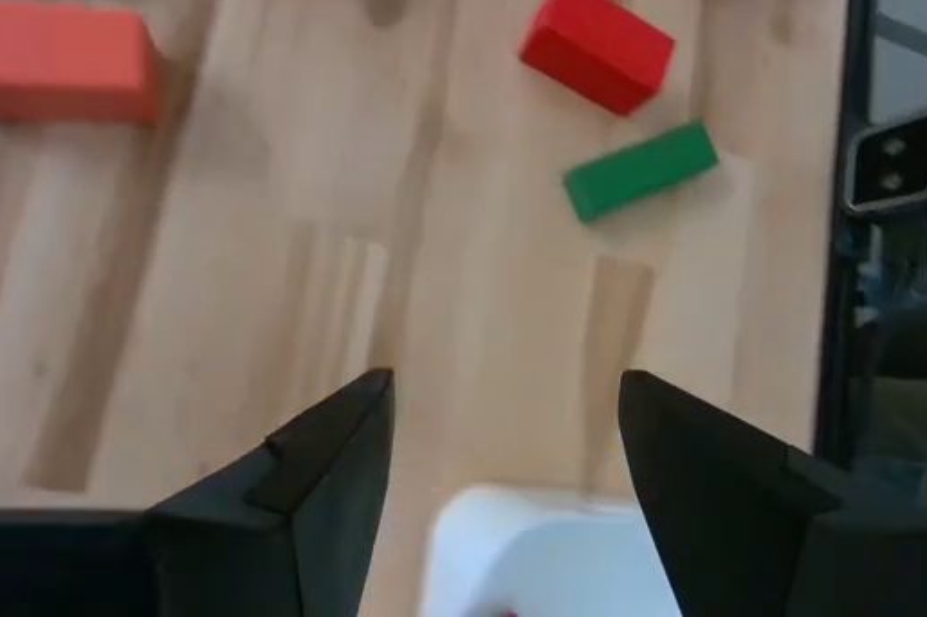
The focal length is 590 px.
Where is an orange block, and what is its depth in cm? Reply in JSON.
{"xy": [33, 60], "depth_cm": 18.8}
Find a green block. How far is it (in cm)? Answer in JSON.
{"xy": [653, 165], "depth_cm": 26.5}
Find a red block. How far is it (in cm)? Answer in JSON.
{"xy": [594, 46], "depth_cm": 24.7}
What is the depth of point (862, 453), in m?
0.303
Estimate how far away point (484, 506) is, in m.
0.239
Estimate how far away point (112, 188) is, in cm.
21.8
